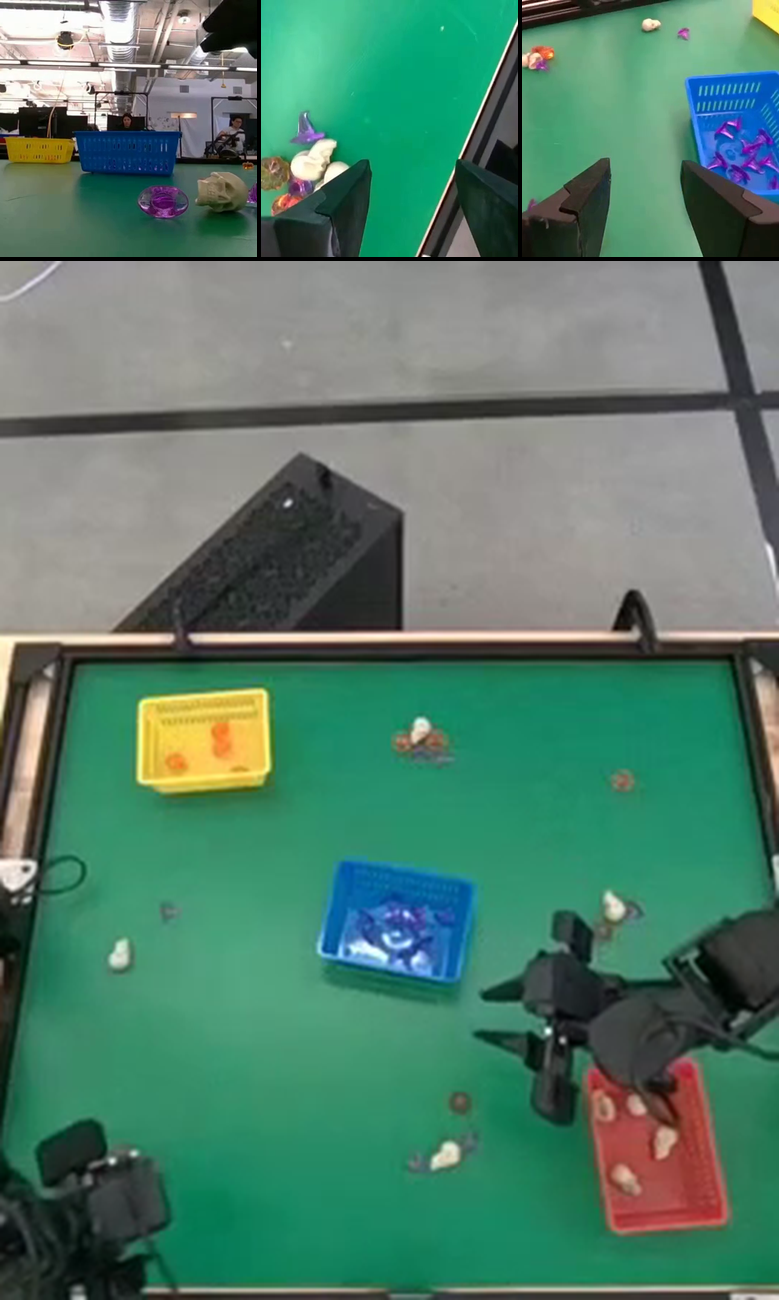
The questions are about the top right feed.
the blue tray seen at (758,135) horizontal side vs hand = Right.
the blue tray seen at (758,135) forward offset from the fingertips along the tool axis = 16 centimeters.
